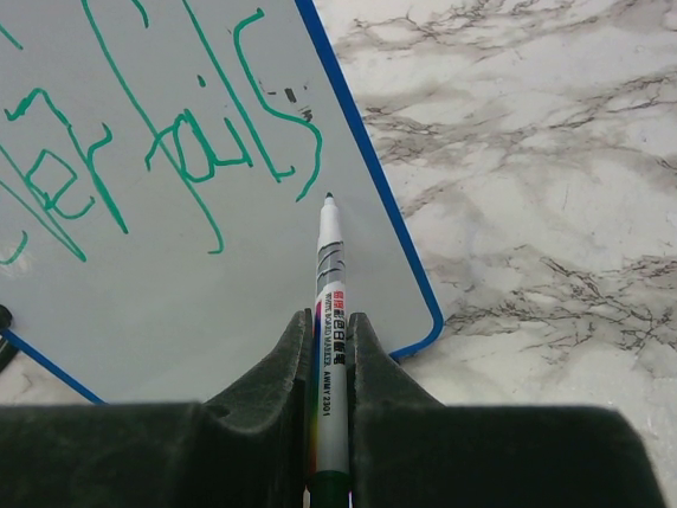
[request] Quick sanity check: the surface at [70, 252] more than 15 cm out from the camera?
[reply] Yep.
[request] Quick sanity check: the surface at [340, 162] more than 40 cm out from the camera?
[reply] Nope.
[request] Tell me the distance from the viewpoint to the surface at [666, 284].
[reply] 26.3 cm.
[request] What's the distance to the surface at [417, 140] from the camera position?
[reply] 36.9 cm.
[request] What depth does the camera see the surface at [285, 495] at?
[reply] 7.2 cm.
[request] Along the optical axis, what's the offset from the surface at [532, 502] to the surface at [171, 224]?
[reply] 18.1 cm.
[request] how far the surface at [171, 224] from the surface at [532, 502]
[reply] 20.3 cm.
